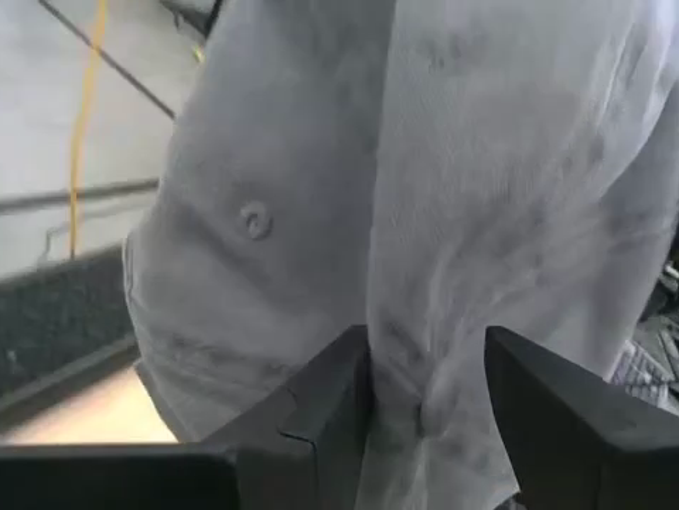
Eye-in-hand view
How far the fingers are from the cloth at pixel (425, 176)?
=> ~1.5 inches
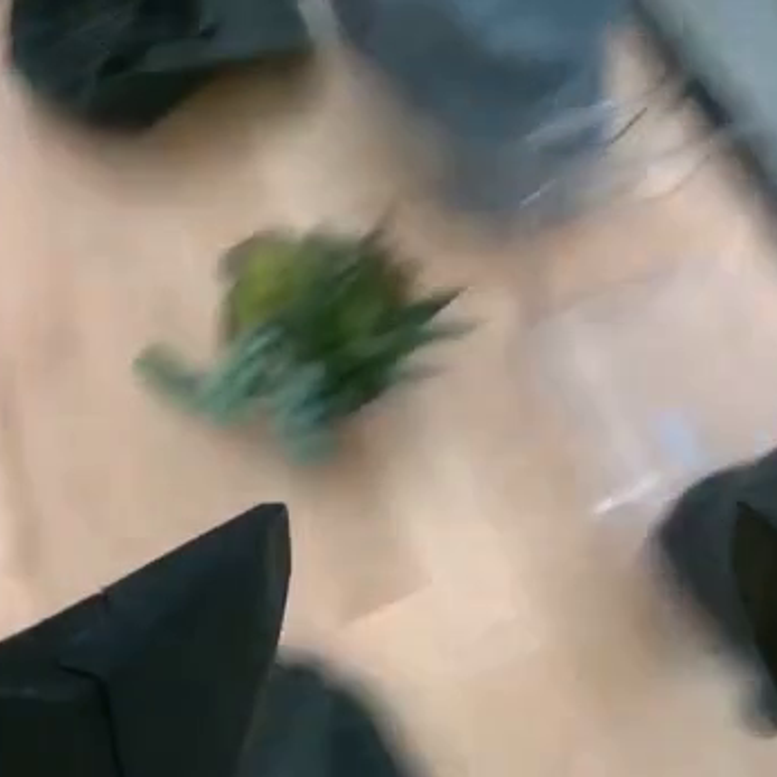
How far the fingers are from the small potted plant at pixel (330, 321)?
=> ~9.6 inches
